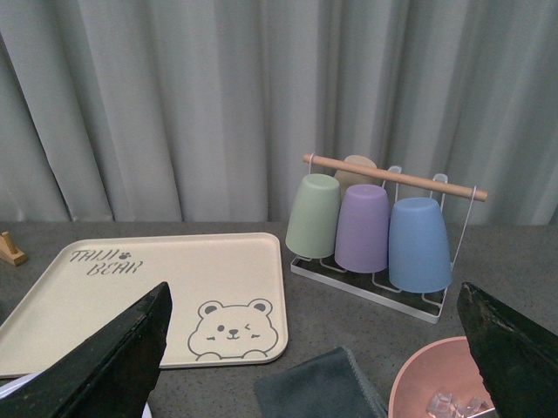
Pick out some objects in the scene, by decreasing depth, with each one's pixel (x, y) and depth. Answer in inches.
- small wooden object: [10, 252]; 22.8 in
- gray curtain: [123, 110]; 22.6 in
- cream bear tray: [227, 290]; 20.8 in
- cup drying rack: [377, 287]; 20.1 in
- green cup: [311, 230]; 19.1 in
- purple cup: [364, 219]; 17.6 in
- blue cup: [419, 260]; 16.7 in
- dark gray cloth: [332, 384]; 14.8 in

